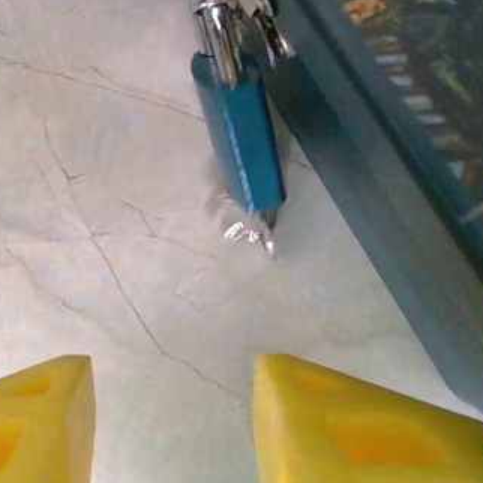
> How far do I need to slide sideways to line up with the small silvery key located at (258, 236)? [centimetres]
1.9 cm right, approximately.
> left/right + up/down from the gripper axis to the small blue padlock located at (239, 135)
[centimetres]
It's 1.2 cm right and 3.1 cm up.
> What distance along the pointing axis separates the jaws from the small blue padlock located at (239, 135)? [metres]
0.027 m ahead.
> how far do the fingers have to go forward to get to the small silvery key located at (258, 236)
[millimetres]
Looks like 41 mm.
